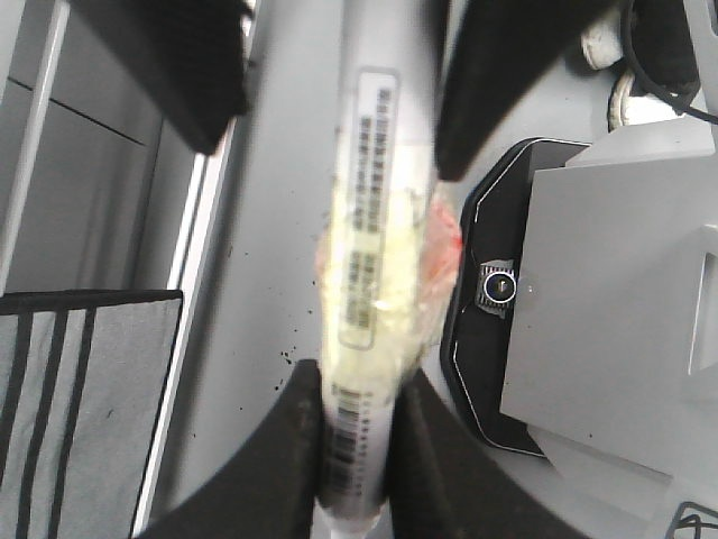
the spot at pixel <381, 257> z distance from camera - 8.6 cm
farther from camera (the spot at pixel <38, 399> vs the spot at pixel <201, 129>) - the spot at pixel <38, 399>
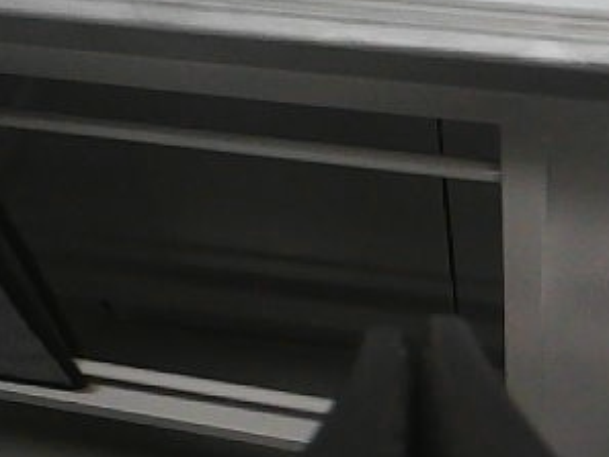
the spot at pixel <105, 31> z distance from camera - 36.7 cm
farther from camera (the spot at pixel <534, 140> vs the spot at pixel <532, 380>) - the spot at pixel <532, 380>
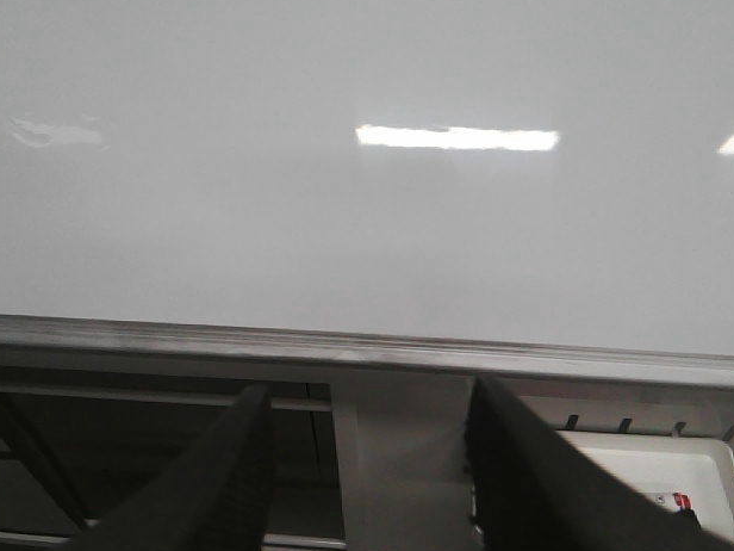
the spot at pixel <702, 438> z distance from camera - 45.7 cm
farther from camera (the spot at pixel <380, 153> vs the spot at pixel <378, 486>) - the spot at pixel <378, 486>
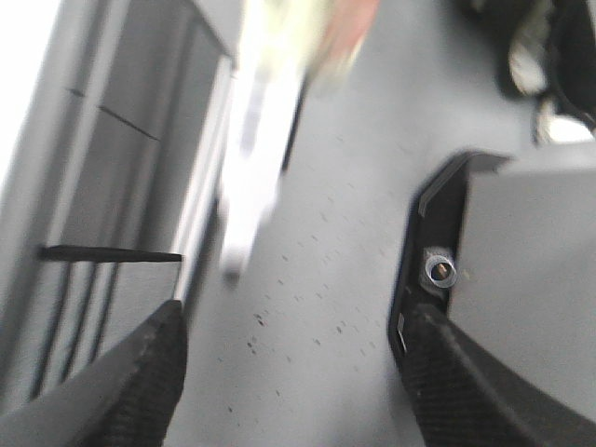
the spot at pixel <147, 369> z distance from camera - 8.7 cm
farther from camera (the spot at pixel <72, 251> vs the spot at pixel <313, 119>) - the spot at pixel <313, 119>
